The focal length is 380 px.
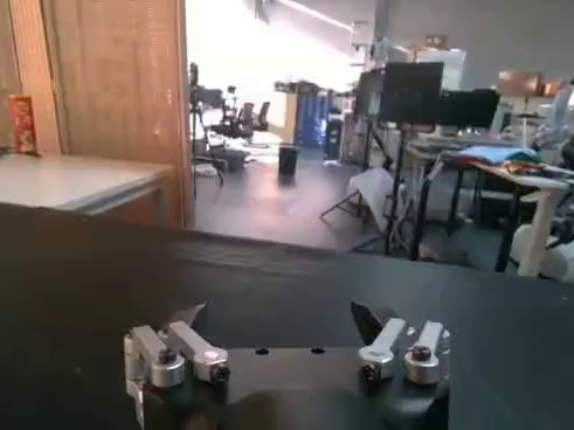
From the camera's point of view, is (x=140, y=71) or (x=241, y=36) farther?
(x=241, y=36)

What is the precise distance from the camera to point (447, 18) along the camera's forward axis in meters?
6.55

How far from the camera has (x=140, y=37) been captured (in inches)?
55.02

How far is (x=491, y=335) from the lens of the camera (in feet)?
1.43

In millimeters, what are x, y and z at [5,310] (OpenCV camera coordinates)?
(-327, 110, 416)

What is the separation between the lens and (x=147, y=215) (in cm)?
129.7

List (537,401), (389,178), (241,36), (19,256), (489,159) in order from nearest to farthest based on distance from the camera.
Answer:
(537,401) → (19,256) → (489,159) → (389,178) → (241,36)

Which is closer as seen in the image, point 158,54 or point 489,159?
point 158,54

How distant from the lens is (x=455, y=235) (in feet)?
11.27

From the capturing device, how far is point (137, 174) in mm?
1148

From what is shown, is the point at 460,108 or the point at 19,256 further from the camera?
the point at 460,108

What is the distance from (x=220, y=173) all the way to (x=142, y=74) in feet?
12.44

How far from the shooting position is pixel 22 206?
0.77m

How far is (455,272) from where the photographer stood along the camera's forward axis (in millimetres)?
590

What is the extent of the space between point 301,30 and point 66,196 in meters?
6.25

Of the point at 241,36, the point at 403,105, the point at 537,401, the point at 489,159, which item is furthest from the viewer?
the point at 241,36

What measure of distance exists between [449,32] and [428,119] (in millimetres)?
5506

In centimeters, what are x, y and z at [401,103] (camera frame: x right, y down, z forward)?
(65.6, -64.2, 224.3)

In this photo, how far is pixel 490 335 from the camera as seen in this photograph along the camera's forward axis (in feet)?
1.43

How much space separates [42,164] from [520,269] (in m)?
1.93

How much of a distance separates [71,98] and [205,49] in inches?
200.74

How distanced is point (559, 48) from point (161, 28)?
761.3cm

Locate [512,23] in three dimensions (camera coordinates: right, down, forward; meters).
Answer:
(3.764, -3.194, 6.591)
